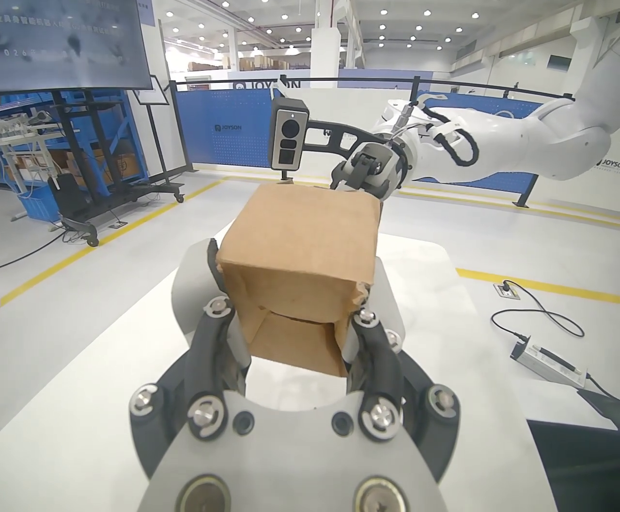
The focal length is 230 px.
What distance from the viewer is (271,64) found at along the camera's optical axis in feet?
14.074

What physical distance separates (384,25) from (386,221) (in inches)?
221.78

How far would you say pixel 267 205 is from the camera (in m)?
0.117

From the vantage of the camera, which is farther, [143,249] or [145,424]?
[143,249]

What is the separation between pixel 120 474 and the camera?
0.203m

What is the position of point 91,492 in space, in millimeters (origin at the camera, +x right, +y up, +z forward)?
(-193, -218, 186)

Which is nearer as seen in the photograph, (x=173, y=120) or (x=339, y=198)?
(x=339, y=198)

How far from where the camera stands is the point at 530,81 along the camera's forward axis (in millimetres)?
3947

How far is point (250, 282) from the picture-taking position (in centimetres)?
10.4

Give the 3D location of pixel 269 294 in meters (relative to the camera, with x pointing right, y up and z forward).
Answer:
(-0.012, -0.015, 0.106)

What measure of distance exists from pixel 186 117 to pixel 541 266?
4.076m

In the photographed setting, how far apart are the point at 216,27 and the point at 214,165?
3.066 meters

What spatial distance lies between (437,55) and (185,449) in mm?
7606

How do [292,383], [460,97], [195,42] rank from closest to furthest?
[292,383]
[460,97]
[195,42]

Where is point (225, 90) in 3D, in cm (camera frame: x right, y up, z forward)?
(-84.9, 204.9, 272.1)

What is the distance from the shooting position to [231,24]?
4.151 m

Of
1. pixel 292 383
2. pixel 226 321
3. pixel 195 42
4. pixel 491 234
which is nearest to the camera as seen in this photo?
pixel 226 321

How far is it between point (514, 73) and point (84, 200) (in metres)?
7.372

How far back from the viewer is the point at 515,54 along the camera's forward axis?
13.450ft

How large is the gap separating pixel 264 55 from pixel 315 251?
6054 millimetres

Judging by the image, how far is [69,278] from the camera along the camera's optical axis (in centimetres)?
137.5

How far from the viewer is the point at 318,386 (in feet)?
0.966

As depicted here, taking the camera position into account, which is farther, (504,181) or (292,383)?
(504,181)
